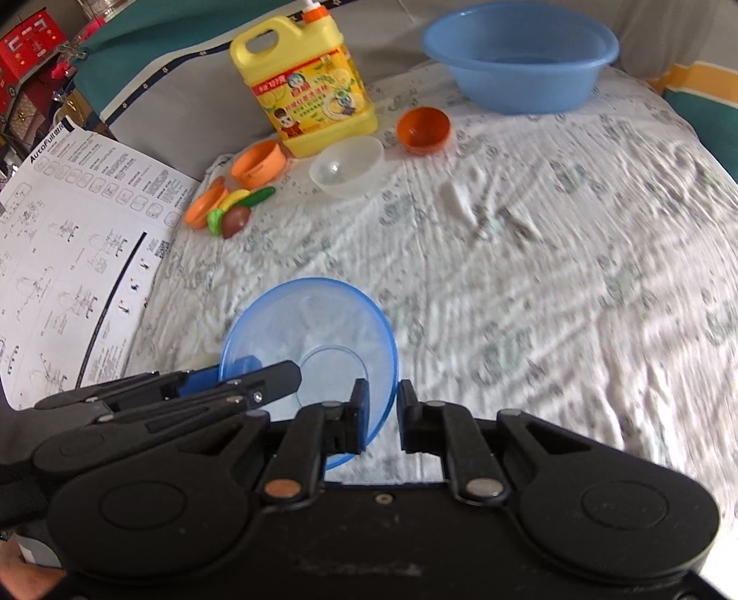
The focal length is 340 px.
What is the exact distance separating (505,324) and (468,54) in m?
0.456

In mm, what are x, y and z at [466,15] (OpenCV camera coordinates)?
(147, -451, 387)

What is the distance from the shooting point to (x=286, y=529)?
0.046 meters

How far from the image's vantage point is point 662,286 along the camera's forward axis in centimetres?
19.9

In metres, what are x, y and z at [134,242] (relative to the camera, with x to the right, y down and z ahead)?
(-0.461, -0.113, 0.554)

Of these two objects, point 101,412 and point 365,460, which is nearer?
point 101,412

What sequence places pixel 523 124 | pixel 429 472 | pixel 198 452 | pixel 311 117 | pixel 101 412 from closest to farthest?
pixel 198 452
pixel 101 412
pixel 429 472
pixel 523 124
pixel 311 117

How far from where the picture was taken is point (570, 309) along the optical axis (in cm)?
22.7

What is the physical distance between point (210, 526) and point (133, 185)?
803 millimetres

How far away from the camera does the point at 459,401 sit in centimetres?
22.9

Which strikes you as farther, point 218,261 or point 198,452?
point 218,261

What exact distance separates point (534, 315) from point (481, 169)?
0.620ft

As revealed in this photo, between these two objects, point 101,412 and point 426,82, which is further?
point 426,82

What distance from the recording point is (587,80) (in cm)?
28.7

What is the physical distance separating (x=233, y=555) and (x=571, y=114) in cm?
49.0

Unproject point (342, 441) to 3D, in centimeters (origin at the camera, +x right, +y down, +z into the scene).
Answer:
(-0.8, 4.2, 9.7)

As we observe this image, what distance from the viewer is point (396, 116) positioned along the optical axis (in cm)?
46.5

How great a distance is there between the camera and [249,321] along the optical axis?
0.572ft

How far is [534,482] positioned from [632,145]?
16.28 inches

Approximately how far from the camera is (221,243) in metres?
0.463

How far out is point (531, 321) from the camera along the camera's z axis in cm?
23.7

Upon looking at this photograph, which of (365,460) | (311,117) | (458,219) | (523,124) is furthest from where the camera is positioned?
(311,117)

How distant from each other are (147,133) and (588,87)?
2.825ft
